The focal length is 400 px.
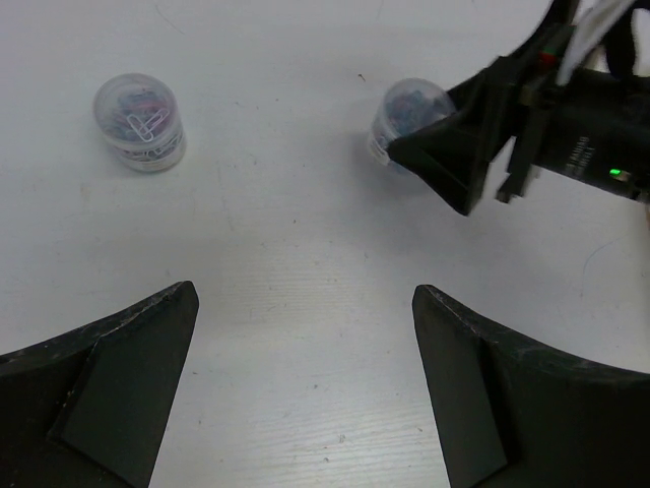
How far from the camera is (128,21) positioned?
36.0 cm

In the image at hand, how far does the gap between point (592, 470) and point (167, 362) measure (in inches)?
4.35

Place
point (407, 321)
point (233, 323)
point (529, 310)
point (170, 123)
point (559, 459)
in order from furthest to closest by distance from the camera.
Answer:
1. point (529, 310)
2. point (407, 321)
3. point (233, 323)
4. point (170, 123)
5. point (559, 459)

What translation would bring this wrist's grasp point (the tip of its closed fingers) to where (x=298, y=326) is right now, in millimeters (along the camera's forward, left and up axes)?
(178, 11, -48)

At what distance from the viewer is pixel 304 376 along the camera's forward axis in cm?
31.9

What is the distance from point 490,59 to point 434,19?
0.074 meters

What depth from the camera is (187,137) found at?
0.346m

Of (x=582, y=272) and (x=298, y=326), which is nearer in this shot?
(x=298, y=326)

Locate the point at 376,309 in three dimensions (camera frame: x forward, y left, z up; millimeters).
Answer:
(342, -50, -53)

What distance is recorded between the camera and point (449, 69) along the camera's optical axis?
412 millimetres

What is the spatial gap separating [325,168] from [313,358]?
167 mm

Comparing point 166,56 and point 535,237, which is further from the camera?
point 535,237

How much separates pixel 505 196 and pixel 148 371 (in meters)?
0.230

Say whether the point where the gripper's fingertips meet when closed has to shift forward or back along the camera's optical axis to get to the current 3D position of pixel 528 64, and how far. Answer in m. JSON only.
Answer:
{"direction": "forward", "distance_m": 0.045}

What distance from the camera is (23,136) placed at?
1.054ft

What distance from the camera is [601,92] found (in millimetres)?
203

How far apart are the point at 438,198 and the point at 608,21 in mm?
192

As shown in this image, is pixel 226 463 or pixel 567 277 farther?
pixel 567 277

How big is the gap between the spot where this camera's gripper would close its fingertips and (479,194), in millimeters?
163

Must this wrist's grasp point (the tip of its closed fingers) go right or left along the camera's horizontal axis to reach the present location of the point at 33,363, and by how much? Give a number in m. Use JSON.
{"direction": "left", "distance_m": 0.048}

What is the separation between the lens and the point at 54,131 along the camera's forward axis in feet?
1.071

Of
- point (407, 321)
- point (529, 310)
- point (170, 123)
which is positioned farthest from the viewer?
point (529, 310)

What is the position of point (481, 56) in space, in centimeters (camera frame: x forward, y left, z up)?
(42.4, -17.6, 20.5)

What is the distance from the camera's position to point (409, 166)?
292 millimetres

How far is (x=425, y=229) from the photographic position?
0.367 m

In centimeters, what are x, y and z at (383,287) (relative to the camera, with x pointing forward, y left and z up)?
(34.8, -5.7, -3.4)

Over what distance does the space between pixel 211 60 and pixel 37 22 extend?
0.150 m
